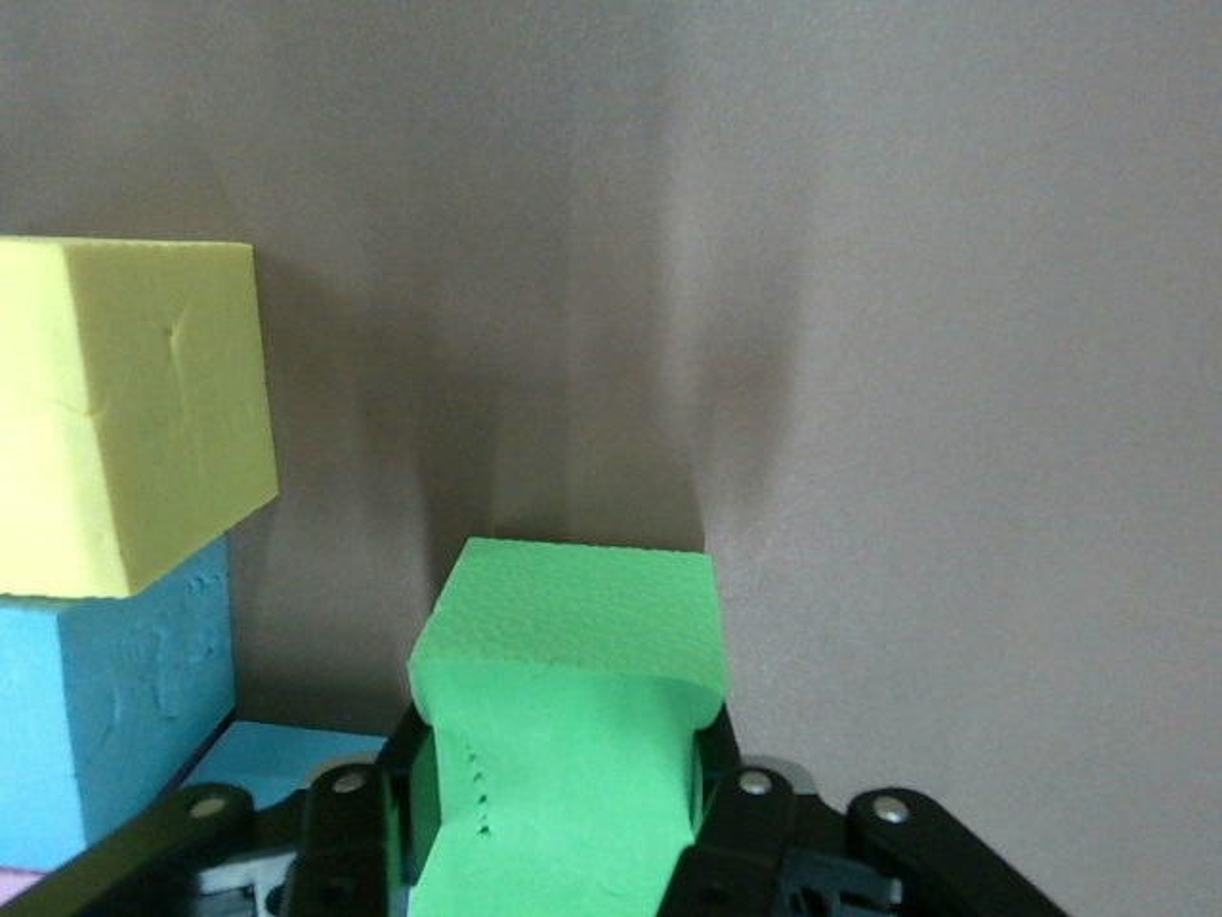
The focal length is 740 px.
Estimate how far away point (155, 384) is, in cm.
13.8
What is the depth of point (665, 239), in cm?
16.7
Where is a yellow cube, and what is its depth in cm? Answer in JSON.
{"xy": [134, 392], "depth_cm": 13.2}
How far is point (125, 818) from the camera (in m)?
0.16
